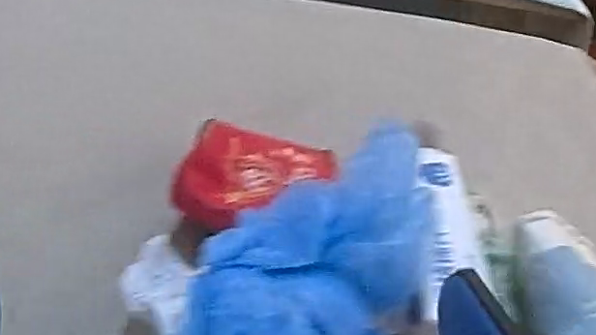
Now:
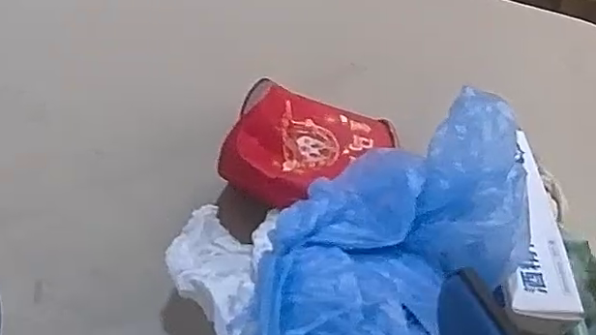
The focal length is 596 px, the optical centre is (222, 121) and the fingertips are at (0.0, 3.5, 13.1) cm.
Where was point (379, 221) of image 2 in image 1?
[294, 244]
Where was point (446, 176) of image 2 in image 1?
[355, 202]
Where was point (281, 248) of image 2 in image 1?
[207, 270]
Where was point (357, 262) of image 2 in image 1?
[272, 280]
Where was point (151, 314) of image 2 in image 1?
[109, 333]
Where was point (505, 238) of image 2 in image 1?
[412, 255]
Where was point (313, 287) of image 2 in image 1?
[229, 302]
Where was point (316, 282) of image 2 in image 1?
[231, 298]
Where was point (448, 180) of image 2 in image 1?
[356, 206]
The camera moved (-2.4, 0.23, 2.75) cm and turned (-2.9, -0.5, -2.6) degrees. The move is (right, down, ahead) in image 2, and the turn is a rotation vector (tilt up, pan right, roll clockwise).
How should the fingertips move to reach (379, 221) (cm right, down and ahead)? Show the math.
Match in image 1: (294, 244)
Lens distortion: small
Corrected for the turn = (294, 244) rotated by (2.9, 0.5, 2.6) degrees = (294, 216)
Parallax in x = 294 - 379 = -85 px
Pixels from centre = 294 - 222 = 72 px
Depth = (focal length * move right - pixels from centre * move ahead) / parallax = (596 * (-2.4) - 72 * 2.75) / (-85) = (-1430.4 - 198) / (-85) = -1628.4 / (-85) = 19.2 cm
Right of the camera ~ 5.3 cm
Down from the camera ~ 3.3 cm
Offset = (right, down, depth) - fingertips = (5.3, 3.3, 19.2) - (0.0, 3.5, 13.1) = (5.3, -0.2, 6.1) cm
Between the fingers? no
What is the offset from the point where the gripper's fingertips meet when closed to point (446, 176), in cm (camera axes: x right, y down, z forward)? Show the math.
Match in image 1: (355, 202)
Lens distortion: too large to triangulate
Estimated depth ~ 18.3 cm
Right of the camera ~ 7.3 cm
Down from the camera ~ 1.8 cm
Offset = (right, down, depth) - fingertips = (7.3, 1.8, 18.3) - (0.0, 3.5, 13.1) = (7.3, -1.7, 5.2) cm
Between the fingers? no
